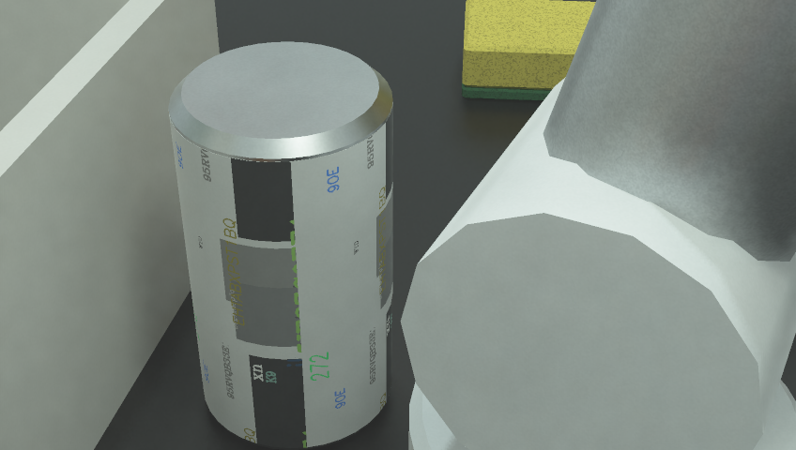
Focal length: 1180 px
Can you see whether the can @ 288,239 or the point at 141,92 is farther from the camera?
the point at 141,92
Can you see whether the point at 158,366 or the point at 226,123 is farther from the camera?
the point at 158,366
Can you see whether the point at 608,448 or the point at 720,50 is farther from the camera?
the point at 608,448
Can you see whether the point at 558,376 or the point at 149,339 is farther from the camera?
the point at 149,339
Could you tell me how far apart the can @ 288,239 and the point at 149,339 really are? No need to be exact.
11 cm
Judging from the image, how far is the point at 226,123 from the point at 141,92? No need to be exact.
7 cm
How much is the distance from the point at 158,366 to the point at 720,50? No need to be exact.
25 cm
